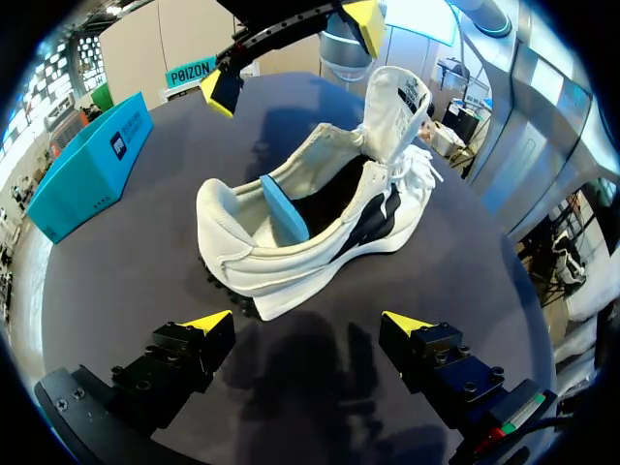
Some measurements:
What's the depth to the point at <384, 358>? approximately 157mm
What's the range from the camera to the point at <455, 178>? approximately 310mm
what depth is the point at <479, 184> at approximately 510mm
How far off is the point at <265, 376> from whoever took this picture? approximately 147mm
